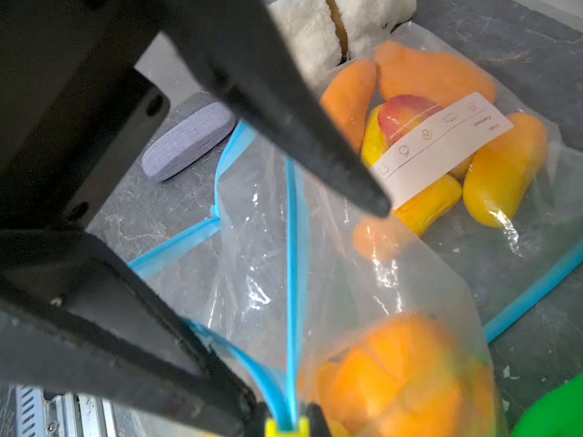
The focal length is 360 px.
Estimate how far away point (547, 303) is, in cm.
32.5
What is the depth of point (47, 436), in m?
0.420
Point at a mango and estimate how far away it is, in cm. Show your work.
Pixel: (510, 159)
Opposite edges: (476, 220), (532, 115)
Size in the image = sqrt((532 - 476)^2 + (220 - 115)^2) = 119 px
True size ≈ 11.0 cm
Depth = focal length * true size / size in the image = 360 * 11.0 / 119 = 33.3 cm
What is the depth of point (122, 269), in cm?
11.7
